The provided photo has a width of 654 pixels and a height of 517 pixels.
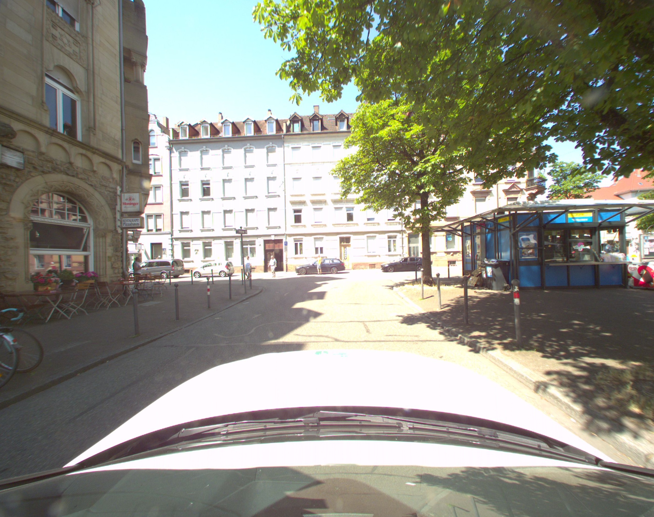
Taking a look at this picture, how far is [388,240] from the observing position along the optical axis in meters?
28.0

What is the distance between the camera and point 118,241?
9.27m

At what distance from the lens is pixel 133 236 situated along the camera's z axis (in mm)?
10602

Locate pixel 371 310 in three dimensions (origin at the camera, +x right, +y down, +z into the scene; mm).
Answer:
(1145, 1528, 7121)

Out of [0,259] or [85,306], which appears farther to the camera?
[85,306]

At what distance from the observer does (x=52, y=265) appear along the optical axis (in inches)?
369

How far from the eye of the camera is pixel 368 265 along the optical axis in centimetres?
2767

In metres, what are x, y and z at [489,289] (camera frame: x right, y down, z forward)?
(5.77, 1.17, 8.92)

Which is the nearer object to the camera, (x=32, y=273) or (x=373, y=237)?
(x=32, y=273)

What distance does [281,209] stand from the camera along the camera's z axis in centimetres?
2822

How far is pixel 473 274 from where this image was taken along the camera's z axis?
9926mm

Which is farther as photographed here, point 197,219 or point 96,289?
point 197,219

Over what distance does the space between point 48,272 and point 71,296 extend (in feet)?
3.33

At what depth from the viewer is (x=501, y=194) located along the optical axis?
27.0m

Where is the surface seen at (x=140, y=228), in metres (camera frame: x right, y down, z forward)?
(-7.16, -1.05, 9.19)

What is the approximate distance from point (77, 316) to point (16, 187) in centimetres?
363

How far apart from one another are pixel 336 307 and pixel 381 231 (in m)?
21.4

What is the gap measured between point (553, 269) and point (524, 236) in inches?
58.8

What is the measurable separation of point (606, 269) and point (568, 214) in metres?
2.24

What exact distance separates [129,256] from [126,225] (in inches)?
64.4

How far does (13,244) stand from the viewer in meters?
6.29

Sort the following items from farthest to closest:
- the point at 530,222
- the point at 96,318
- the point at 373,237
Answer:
the point at 373,237 → the point at 530,222 → the point at 96,318

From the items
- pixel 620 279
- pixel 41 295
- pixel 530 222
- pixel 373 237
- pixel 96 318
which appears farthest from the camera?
pixel 373 237
